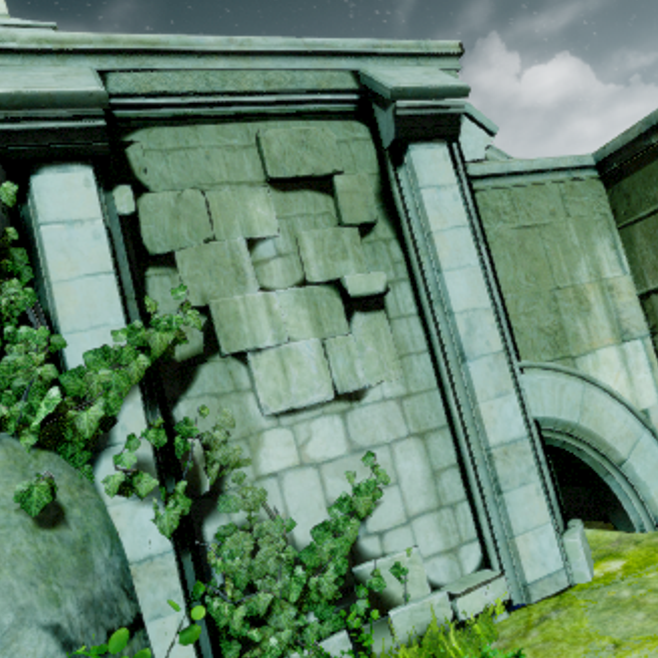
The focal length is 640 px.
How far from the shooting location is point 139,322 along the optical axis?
554 cm

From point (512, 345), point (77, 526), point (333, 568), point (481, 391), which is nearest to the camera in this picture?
point (77, 526)

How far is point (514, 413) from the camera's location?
644 cm

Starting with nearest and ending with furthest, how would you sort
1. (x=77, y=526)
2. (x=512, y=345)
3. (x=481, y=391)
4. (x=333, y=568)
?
(x=77, y=526)
(x=333, y=568)
(x=481, y=391)
(x=512, y=345)

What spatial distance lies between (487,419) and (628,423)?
7.75 feet

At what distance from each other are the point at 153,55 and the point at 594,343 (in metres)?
5.83

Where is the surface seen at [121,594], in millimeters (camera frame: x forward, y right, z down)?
(4965, -1474, 1933)

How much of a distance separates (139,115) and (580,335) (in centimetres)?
548

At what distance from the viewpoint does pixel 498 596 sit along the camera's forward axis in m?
6.03

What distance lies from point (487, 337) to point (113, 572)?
3.94m

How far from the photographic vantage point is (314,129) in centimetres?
674

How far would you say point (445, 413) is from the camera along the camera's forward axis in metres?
6.63

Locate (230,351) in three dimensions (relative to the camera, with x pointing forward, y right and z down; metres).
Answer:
(6.04, -0.86, 0.20)

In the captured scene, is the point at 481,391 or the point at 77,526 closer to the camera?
the point at 77,526

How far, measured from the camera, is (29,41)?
5.91m

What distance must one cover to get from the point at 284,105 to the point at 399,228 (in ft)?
5.65

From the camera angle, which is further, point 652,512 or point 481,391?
point 652,512

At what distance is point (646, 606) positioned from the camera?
17.5 feet

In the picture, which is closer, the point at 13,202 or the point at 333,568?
the point at 13,202

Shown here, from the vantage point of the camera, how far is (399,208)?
6752 mm

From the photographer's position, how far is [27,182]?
18.6 feet

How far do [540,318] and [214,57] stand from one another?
458 cm

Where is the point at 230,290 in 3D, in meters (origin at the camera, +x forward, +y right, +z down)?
(6.22, -0.89, -0.37)
